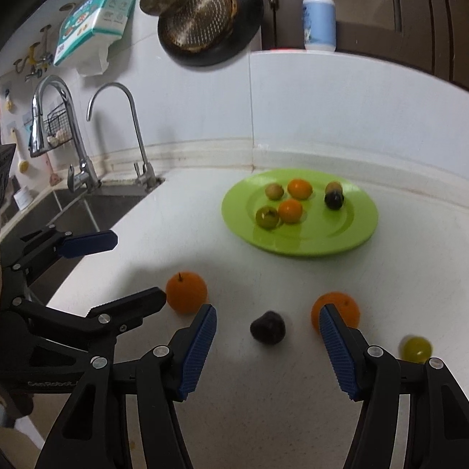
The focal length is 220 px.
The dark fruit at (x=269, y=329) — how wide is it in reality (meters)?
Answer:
0.027 meters
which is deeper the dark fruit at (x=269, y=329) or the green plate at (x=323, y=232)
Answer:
The green plate
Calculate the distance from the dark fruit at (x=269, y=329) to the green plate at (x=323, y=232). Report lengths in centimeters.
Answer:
15.3 centimeters
